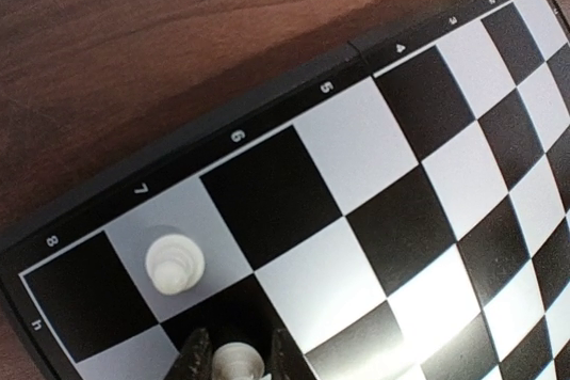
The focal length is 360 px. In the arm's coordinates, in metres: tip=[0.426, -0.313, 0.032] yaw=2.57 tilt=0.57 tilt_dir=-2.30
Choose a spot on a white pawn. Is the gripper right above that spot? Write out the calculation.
White pawn: at (176, 260)
Where the gripper would land: (241, 344)
Error right in the image: about -0.018 m
Error up in the image: about 0.025 m
Image right, in the arm's axes = (cos(yaw), sin(yaw)) = (cos(2.57), sin(2.57)) = (-0.841, 0.541)
Image up, in the arm's axes = (-sin(yaw), cos(yaw)) = (-0.541, -0.841)
Move = error right * image right + error up * image up = -0.018 * (-0.841, 0.541) + 0.025 * (-0.541, -0.841) = (0.002, -0.031) m
Target = tip + move = (0.426, -0.313) + (0.002, -0.031) = (0.428, -0.344) m
Length of the move = sqrt(0.002^2 + (-0.031)^2) = 0.031 m
Lined up (within 0.02 m)? 0.031 >= 0.02, so no
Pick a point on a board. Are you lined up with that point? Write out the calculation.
Board: at (372, 204)
Where the gripper would land: (241, 344)
Error right in the image: about 0.041 m
Error up in the image: about 0.040 m
Image right, in the arm's axes = (cos(yaw), sin(yaw)) = (cos(2.57), sin(2.57)) = (-0.841, 0.541)
Image up, in the arm's axes = (-sin(yaw), cos(yaw)) = (-0.541, -0.841)
Move = error right * image right + error up * image up = 0.041 * (-0.841, 0.541) + 0.040 * (-0.541, -0.841) = (-0.056, -0.011) m
Target = tip + move = (0.426, -0.313) + (-0.056, -0.011) = (0.370, -0.324) m
Length of the move = sqrt((-0.056)^2 + (-0.011)^2) = 0.057 m
Lined up (within 0.02 m)? 0.057 >= 0.02, so no
